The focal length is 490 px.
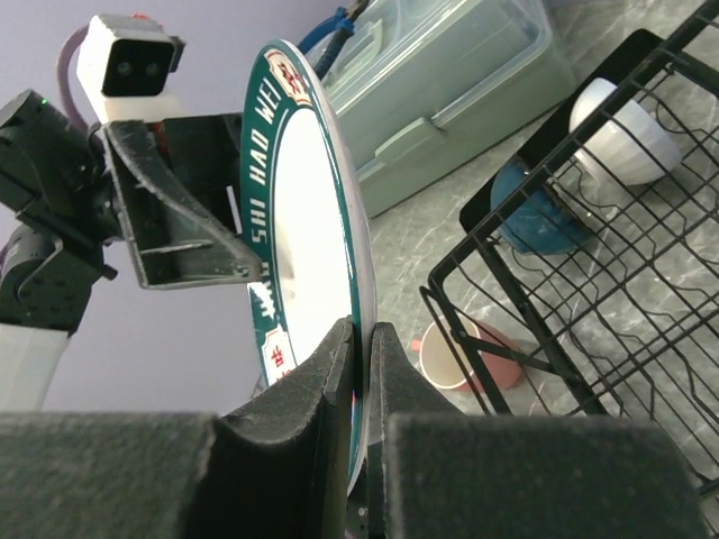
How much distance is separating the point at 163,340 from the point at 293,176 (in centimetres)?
67.1

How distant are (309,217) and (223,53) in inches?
24.77

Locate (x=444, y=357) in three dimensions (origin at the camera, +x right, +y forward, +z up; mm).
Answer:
(98, 554, -101)

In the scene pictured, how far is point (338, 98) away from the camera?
626mm

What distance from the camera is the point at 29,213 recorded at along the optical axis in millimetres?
343

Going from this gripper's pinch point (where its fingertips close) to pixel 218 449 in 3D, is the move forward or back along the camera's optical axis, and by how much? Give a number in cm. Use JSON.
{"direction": "back", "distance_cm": 11.6}

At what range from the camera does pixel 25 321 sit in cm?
37.4

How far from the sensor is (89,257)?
14.56 inches

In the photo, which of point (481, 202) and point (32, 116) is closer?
point (32, 116)

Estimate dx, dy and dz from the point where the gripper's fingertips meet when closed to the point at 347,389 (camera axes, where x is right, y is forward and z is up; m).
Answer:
(-0.004, -0.059, -0.004)

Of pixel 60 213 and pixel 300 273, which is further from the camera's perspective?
pixel 60 213

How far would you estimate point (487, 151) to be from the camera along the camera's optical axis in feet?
2.289

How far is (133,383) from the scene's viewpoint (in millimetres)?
817

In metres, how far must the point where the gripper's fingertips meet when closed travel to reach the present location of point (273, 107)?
0.138

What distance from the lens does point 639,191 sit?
512mm

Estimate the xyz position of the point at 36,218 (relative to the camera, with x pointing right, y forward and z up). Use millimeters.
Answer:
(-223, 346, 35)

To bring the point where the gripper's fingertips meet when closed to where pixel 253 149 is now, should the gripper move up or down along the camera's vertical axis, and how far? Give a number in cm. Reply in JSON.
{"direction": "up", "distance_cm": 8.5}

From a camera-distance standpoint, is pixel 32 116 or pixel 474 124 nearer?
pixel 32 116

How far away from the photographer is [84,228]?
0.361 meters

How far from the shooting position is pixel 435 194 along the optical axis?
29.63 inches

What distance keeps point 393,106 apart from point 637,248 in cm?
33.1

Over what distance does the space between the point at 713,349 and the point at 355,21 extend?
563 millimetres

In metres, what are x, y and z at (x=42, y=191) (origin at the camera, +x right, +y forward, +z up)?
(-0.215, 0.339, 0.053)

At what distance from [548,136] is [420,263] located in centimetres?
26.5

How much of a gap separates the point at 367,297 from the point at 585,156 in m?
0.414

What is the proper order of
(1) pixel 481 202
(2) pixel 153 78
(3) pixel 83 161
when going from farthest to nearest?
(1) pixel 481 202, (3) pixel 83 161, (2) pixel 153 78

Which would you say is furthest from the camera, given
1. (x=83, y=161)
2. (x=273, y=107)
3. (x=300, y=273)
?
(x=83, y=161)
